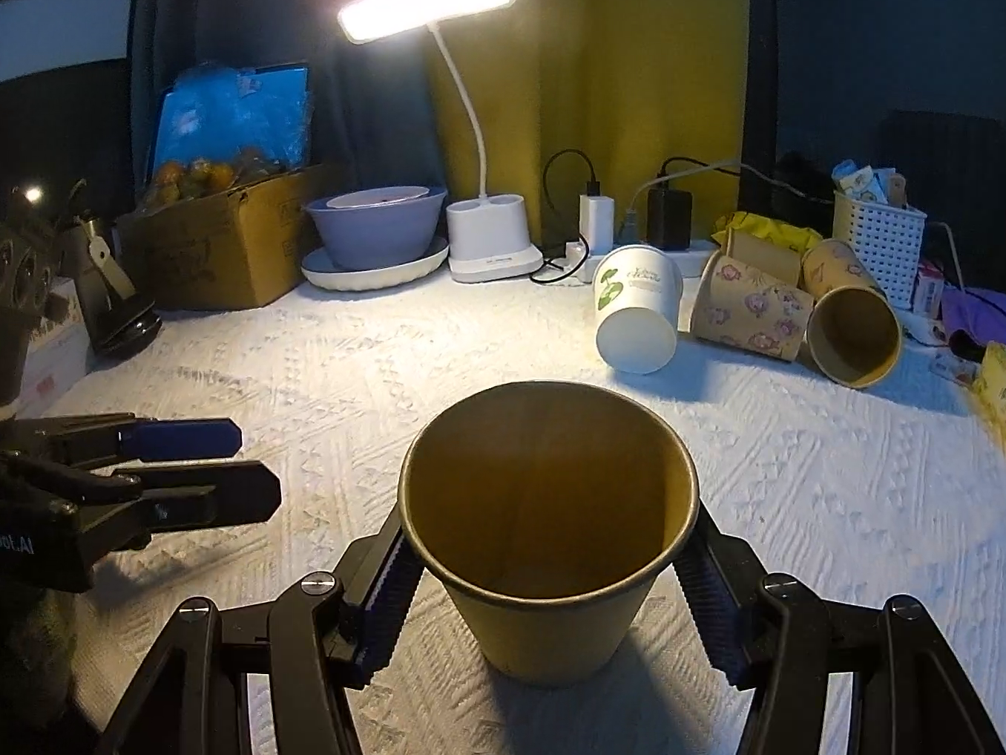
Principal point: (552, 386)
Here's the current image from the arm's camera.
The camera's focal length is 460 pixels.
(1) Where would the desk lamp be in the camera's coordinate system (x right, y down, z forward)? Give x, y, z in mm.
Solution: -70, -163, 490
